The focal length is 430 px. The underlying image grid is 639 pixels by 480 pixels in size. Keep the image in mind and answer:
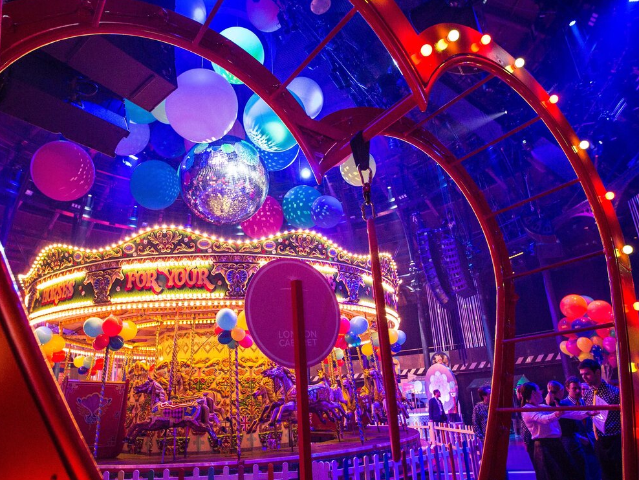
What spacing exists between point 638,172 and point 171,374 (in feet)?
38.4

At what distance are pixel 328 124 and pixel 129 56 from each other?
9.72 ft

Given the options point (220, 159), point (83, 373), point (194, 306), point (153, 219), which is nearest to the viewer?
point (220, 159)

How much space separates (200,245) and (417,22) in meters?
5.57

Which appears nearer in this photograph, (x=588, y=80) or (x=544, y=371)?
(x=588, y=80)

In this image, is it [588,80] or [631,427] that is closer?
[631,427]

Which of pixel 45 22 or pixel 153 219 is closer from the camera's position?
pixel 45 22

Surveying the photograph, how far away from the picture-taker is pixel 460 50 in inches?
79.7

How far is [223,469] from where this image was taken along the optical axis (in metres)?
5.79

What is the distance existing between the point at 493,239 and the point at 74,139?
4.57 m

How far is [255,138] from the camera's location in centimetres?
633

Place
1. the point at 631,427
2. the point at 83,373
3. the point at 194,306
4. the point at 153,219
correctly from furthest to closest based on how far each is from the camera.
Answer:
1. the point at 153,219
2. the point at 83,373
3. the point at 194,306
4. the point at 631,427

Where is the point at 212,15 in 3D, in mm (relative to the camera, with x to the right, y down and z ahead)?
(-396, -815, 1587)

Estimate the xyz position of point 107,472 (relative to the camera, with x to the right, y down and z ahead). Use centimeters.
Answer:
(-309, 337, 591)

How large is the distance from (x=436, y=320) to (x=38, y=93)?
2017cm

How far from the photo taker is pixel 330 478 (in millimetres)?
5626

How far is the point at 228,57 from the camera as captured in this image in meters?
1.94

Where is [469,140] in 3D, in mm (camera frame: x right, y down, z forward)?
(3753, -2491, 11278)

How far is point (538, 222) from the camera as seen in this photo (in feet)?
40.2

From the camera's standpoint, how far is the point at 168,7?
506 centimetres

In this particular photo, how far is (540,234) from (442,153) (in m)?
10.9

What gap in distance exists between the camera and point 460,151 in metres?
11.1

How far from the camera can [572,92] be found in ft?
31.3
